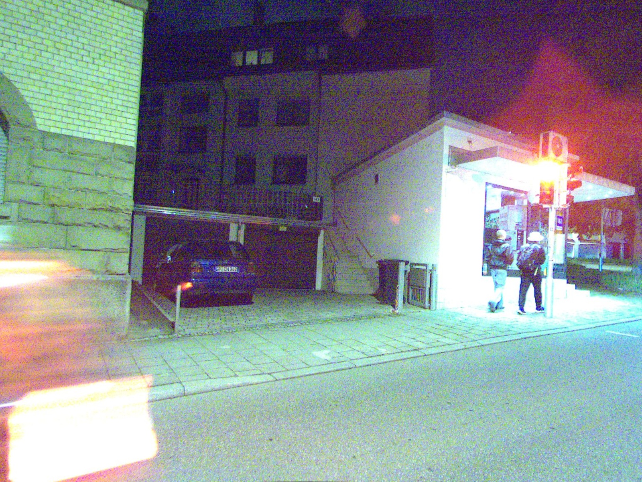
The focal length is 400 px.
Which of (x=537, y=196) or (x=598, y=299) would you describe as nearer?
(x=537, y=196)

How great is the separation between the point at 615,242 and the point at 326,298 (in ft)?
170

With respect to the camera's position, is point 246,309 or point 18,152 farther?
point 246,309

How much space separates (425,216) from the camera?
949 centimetres

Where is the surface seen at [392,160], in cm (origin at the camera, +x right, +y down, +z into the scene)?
(205, -221, 1143)

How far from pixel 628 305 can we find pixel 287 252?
31.3ft

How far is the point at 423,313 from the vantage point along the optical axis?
8.05m

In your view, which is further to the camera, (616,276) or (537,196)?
(616,276)

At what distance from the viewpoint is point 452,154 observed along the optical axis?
9.08m

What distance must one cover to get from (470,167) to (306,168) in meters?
9.81

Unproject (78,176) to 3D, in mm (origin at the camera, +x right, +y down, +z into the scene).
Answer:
(-3265, -834, 5225)

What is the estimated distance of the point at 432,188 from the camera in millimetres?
9297

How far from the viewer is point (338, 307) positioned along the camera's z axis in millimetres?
8379

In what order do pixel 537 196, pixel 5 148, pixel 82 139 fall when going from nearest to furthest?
1. pixel 5 148
2. pixel 82 139
3. pixel 537 196

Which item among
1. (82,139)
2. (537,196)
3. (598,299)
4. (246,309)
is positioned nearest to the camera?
(82,139)

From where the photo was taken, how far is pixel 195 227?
1233cm

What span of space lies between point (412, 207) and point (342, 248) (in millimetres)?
5111

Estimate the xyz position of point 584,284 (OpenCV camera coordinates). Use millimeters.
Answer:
(9498, 1519, 14575)

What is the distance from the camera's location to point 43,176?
16.5ft

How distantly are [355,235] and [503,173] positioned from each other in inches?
211

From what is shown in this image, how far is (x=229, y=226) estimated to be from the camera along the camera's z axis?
12715 mm

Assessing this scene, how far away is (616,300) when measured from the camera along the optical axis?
10.9 m

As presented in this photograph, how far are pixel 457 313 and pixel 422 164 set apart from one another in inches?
141
